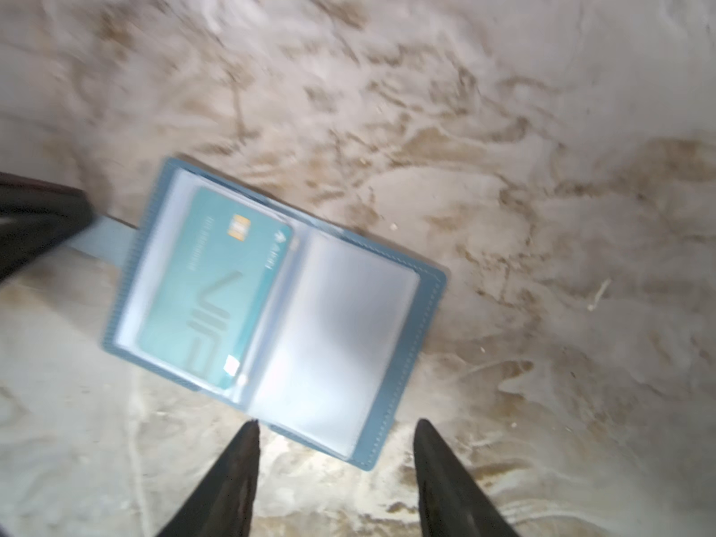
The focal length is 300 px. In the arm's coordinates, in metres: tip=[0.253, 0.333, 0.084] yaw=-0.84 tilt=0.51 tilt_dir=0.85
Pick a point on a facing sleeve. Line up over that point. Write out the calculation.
Facing sleeve: pixel (333, 334)
Spot straight below the gripper: (346, 378)
Offset right in the image ≈ -0.007 m
Offset up in the image ≈ 0.020 m
Image right, in the arm's axes = (cos(yaw), sin(yaw)) = (cos(-0.84), sin(-0.84)) = (0.667, -0.745)
Image up, in the arm's axes = (-sin(yaw), cos(yaw)) = (0.745, 0.667)
Move = offset right * image right + offset up * image up = -0.007 * (0.667, -0.745) + 0.020 * (0.745, 0.667) = (0.010, 0.019) m
Target = tip + move = (0.253, 0.333) + (0.010, 0.019) = (0.263, 0.352) m
Length of the move = sqrt(0.010^2 + 0.019^2) = 0.021 m
Lined up already (within 0.02 m)? 0.021 >= 0.02, so no
